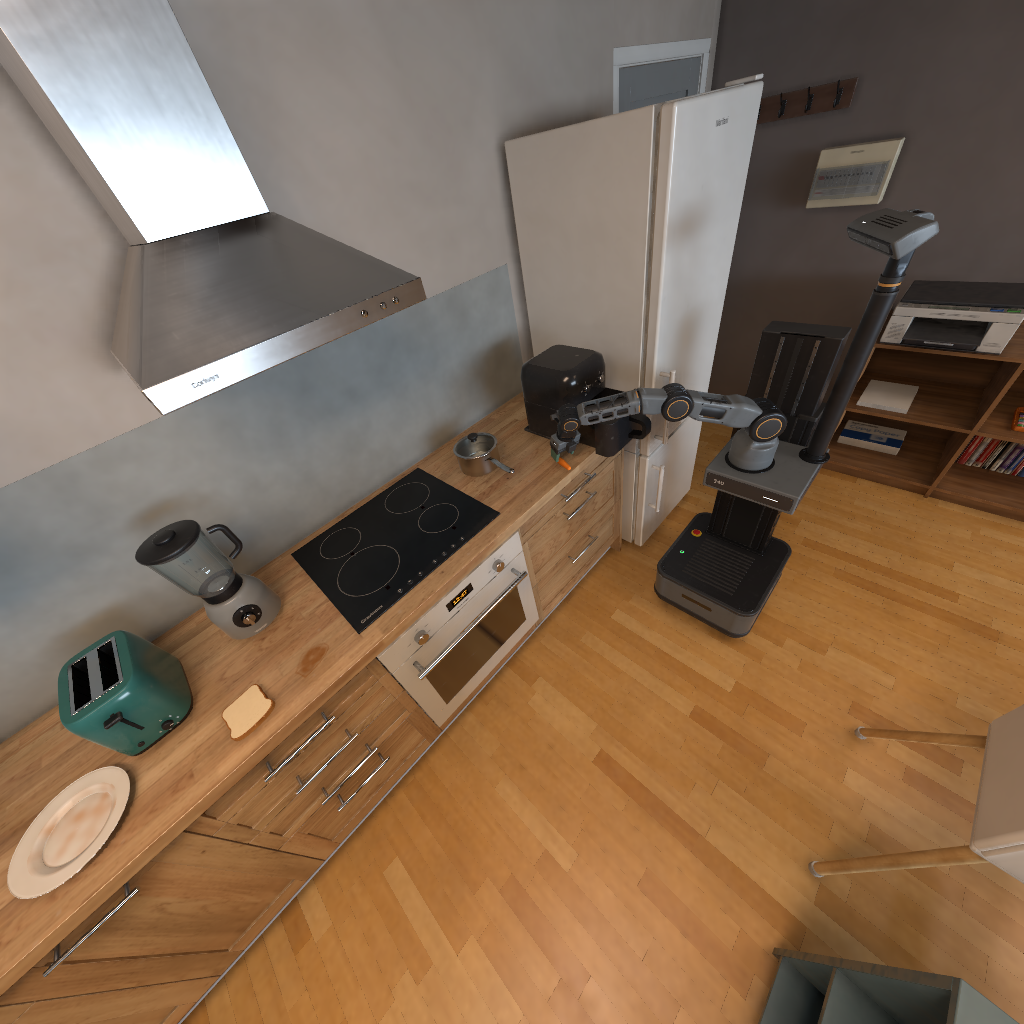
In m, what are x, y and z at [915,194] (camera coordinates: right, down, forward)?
(1.980, -1.558, 1.909)

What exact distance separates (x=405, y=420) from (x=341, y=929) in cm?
184.2

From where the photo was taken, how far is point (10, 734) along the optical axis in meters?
1.074

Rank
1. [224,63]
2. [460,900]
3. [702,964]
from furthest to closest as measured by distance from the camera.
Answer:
[460,900]
[702,964]
[224,63]

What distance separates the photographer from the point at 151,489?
108.9cm

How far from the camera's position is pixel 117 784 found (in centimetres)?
91.3

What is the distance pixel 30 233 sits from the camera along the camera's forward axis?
0.793 metres

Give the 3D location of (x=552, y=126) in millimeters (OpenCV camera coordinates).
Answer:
(162, -1539, 1553)

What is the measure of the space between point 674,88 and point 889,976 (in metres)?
3.245

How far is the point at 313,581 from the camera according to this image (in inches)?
51.22

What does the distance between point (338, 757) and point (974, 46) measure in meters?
3.629

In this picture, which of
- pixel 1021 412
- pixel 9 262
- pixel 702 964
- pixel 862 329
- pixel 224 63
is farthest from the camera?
pixel 1021 412

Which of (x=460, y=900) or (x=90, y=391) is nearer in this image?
(x=90, y=391)

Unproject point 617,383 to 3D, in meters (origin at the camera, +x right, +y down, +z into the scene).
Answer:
(0.457, -0.556, 1.684)

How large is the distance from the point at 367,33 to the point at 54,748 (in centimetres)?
208.1

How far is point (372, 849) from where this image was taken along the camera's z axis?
4.895ft

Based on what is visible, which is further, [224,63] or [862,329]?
[862,329]

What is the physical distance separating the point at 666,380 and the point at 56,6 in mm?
1714

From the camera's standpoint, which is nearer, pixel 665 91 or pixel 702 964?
pixel 702 964

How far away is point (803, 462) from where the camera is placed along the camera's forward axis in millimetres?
1357

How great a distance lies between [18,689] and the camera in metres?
1.050

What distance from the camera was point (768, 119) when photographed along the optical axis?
6.827 feet

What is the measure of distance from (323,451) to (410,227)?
82.0 centimetres
